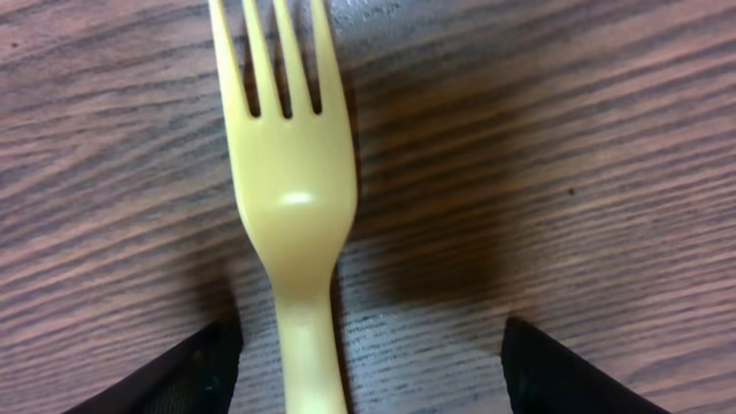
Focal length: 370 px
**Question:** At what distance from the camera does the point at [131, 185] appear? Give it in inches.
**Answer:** 3.3 inches

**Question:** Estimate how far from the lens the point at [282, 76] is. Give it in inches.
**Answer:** 3.0 inches

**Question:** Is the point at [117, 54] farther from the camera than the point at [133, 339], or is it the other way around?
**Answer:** the point at [133, 339]

